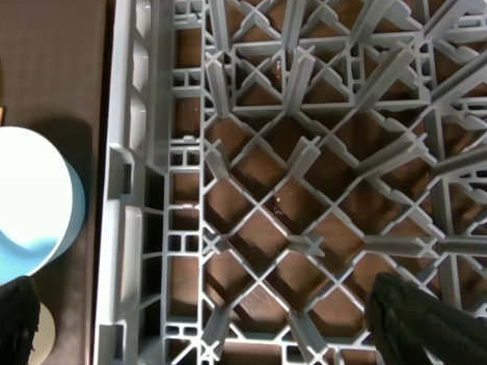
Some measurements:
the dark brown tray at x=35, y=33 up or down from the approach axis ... up
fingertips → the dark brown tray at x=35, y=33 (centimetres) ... 33.1
